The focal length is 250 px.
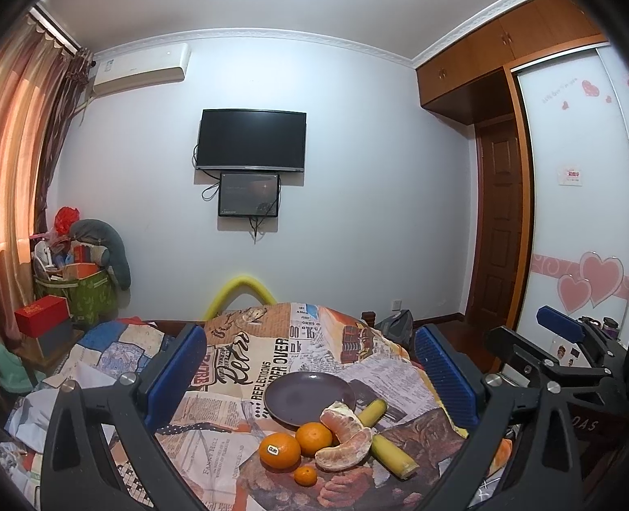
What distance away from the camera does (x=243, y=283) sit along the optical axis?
166.0cm

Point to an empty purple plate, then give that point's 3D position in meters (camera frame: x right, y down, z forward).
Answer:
[309, 397], at (-0.009, 0.309, 0.484)

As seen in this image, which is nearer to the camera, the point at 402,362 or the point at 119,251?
the point at 402,362

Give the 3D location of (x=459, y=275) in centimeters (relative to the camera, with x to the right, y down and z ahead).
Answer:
(146.4, 19.7, 222.2)

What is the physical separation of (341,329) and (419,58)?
7.780 feet

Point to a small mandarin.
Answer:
(305, 475)

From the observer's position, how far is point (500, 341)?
0.386 feet

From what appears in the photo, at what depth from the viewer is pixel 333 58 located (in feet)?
5.21

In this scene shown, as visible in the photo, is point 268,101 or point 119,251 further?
point 268,101

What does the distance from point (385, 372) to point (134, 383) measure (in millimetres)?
635

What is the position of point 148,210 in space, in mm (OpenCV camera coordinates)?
(-1153, -313, 1443)

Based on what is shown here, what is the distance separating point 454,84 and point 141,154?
2.37m

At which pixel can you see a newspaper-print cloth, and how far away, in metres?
[270,358], 0.683 metres

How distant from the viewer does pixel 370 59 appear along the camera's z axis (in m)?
1.66

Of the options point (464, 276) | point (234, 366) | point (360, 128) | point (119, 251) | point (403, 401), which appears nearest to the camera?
point (403, 401)

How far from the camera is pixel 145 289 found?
1502mm

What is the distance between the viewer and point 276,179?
1568 millimetres

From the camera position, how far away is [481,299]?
2.00 metres

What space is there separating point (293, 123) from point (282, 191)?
1.599 feet

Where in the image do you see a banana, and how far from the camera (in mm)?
(392, 450), 298 mm

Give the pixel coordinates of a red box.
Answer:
[42, 320]

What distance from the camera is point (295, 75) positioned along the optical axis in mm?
1548

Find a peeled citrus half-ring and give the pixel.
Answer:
(345, 438)
